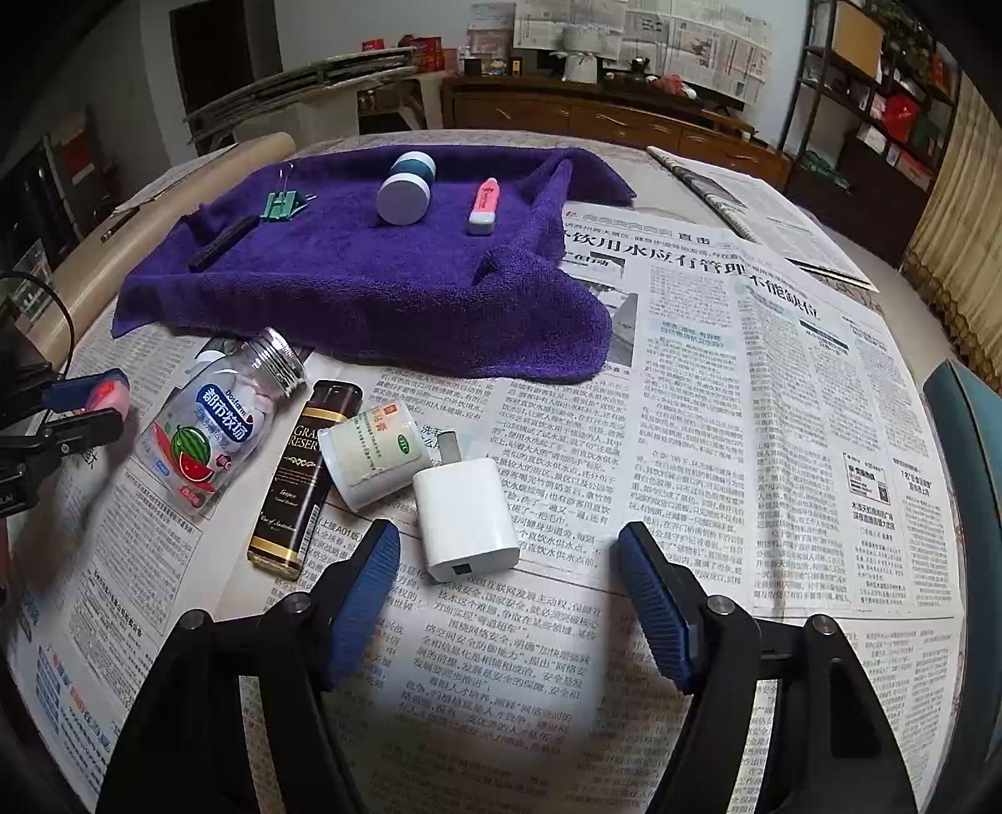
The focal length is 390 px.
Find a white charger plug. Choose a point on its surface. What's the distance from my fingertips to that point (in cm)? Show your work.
Where the fingertips would meet: pixel (511, 533), depth ≈ 12.9 cm
White charger plug: pixel (468, 532), depth ≈ 9.9 cm
Forward = object depth - fingertip depth = 9.9 - 12.9 = -3.0 cm
Right of the fingertips ≈ -1.2 cm
Down from the fingertips ≈ -0.9 cm
Distance = √(forward² + right² + down²) = √((-3.0)² + (-1.2)² + (-0.9)²) = 3.4 cm
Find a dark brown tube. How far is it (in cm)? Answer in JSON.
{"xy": [300, 484], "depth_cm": 12.2}
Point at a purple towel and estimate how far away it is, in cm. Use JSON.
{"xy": [436, 298], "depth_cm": 13.6}
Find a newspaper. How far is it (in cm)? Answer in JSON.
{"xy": [753, 419], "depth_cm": 15.0}
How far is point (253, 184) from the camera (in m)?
0.276
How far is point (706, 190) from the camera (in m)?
0.296
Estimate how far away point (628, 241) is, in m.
0.231
